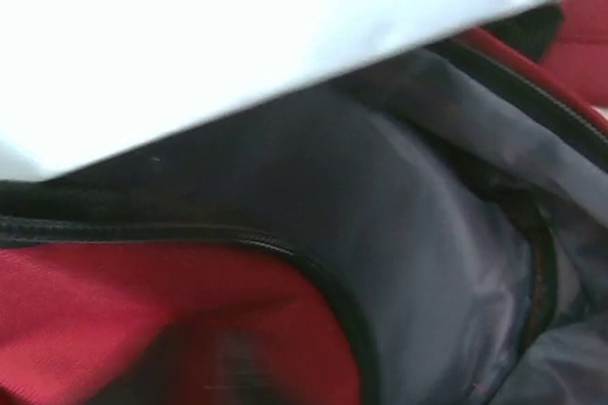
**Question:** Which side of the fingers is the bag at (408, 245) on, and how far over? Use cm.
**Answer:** 8.0 cm right.

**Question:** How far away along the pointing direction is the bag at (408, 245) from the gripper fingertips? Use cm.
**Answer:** Approx. 5.9 cm.

